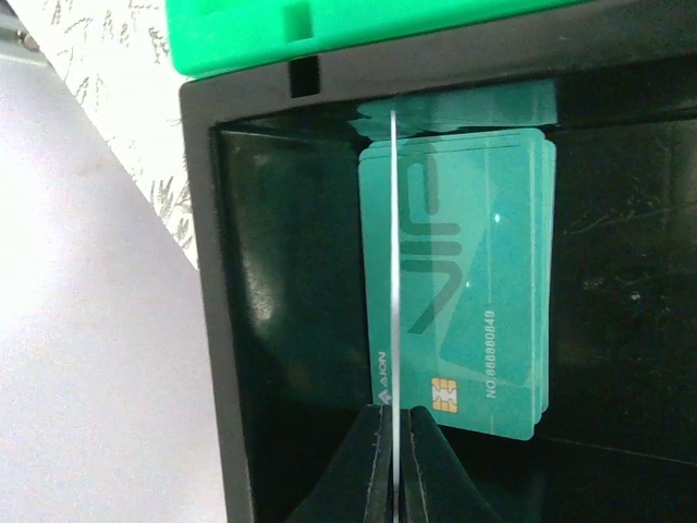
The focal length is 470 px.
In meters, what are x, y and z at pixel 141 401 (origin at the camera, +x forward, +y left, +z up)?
(0.221, 0.093, -0.063)

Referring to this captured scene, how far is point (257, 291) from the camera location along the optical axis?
11.7cm

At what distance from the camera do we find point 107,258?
0.855 feet

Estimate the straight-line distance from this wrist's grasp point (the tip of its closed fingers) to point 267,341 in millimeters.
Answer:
42

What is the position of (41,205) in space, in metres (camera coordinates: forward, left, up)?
(0.259, 0.159, 0.029)

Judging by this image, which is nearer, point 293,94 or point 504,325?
point 293,94

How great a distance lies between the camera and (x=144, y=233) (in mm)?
277

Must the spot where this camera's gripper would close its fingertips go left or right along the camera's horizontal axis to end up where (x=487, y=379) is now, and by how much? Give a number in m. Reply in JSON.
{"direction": "right", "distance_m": 0.032}

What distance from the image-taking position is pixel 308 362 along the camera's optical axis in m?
0.134

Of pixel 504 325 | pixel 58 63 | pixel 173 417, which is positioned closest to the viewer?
pixel 504 325

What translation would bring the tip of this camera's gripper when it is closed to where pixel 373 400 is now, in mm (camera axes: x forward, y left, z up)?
(69, 1, -14)

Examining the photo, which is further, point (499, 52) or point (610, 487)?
point (610, 487)

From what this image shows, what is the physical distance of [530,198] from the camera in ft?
0.411

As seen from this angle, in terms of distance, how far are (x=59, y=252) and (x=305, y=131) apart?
0.187 m

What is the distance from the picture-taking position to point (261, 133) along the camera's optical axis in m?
0.113

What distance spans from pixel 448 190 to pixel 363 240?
34mm

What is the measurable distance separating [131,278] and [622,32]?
256 millimetres

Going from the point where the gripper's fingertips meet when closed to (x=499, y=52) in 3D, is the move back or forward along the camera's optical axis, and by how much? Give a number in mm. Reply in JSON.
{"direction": "back", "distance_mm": 26}

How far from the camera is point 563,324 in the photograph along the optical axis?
5.53 inches

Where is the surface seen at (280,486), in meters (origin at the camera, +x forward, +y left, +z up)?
(0.124, 0.017, -0.058)

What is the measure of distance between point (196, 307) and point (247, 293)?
0.168 metres

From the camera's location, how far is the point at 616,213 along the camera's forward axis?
12.8 centimetres

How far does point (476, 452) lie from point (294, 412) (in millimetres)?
59

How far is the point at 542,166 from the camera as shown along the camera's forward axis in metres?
0.125

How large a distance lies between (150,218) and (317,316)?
18.1cm

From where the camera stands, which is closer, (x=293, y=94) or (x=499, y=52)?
(x=499, y=52)

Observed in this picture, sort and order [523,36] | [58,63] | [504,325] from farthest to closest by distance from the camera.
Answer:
[58,63] > [504,325] > [523,36]
